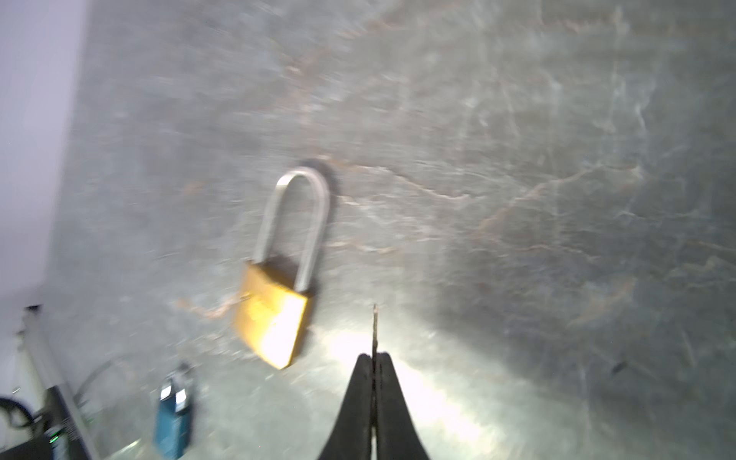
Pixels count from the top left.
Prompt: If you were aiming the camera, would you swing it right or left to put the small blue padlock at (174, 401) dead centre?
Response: left

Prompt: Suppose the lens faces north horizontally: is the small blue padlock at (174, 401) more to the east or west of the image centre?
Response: west

